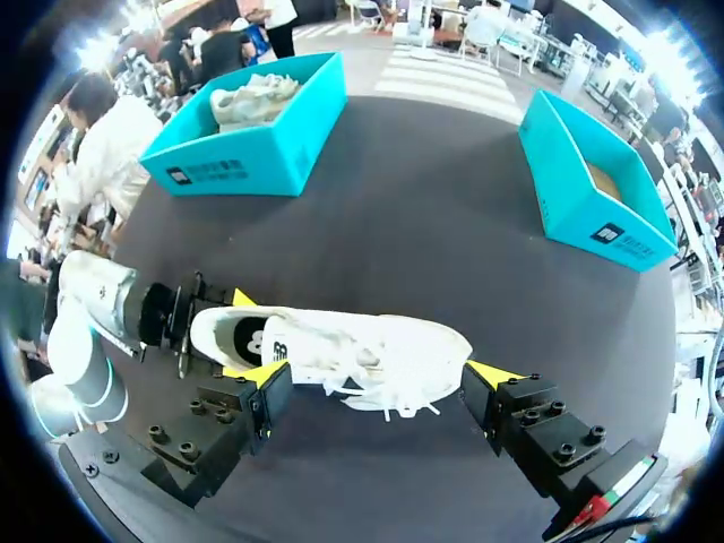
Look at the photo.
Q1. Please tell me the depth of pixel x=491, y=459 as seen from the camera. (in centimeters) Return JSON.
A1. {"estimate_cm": 22.4}

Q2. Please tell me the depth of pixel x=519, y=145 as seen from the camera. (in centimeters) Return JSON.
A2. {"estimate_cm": 39.5}

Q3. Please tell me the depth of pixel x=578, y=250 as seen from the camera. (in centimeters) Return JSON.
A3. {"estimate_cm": 31.6}

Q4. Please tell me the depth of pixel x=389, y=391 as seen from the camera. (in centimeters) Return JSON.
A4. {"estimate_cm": 19.9}

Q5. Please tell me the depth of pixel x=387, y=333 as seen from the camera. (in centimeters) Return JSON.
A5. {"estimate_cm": 20.4}

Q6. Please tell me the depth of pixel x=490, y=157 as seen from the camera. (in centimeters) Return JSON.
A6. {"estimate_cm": 37.7}

